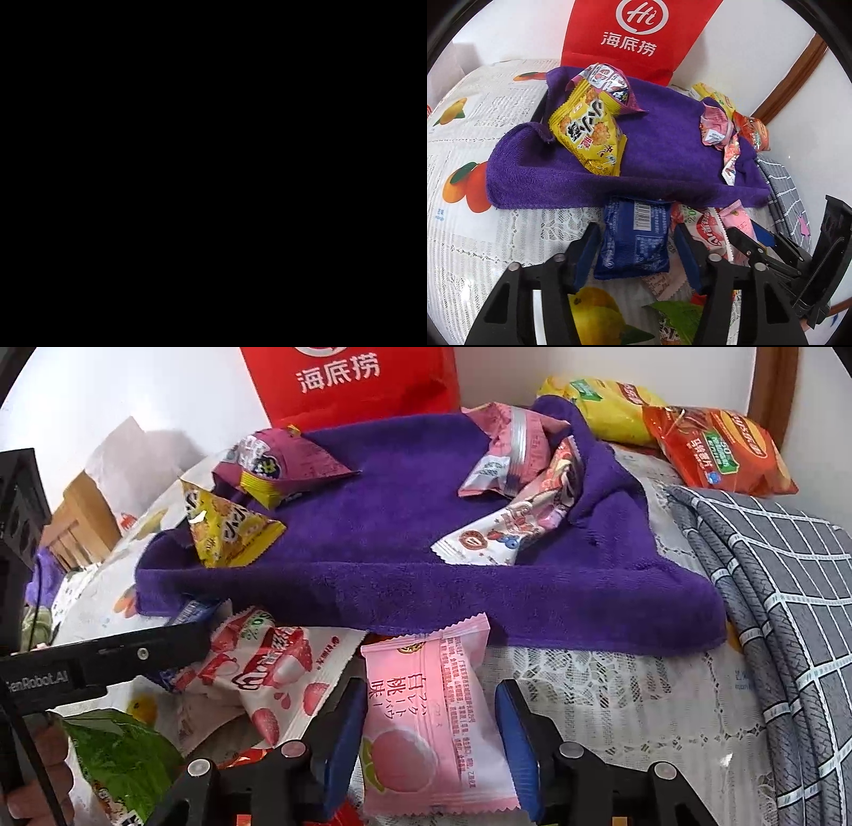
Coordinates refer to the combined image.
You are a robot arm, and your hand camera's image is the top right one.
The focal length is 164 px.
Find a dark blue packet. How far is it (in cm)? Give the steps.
Position in the image: (634, 239)
Endpoints: (602, 238), (667, 240)
Size in the image = √((667 - 602)² + (240 - 238)²) = 65 px
Physical size ≈ 4.5 cm
Depth = focal length × physical size / size in the image = 164 × 4.5 / 65 = 11.4 cm
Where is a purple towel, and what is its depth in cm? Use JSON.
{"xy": [661, 148], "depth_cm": 20.1}
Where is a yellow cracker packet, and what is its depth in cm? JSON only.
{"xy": [589, 135], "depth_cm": 12.0}
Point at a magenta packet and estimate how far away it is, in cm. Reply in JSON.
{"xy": [610, 85], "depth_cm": 15.0}
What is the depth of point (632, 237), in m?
0.104
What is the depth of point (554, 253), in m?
0.103
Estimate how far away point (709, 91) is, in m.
0.334
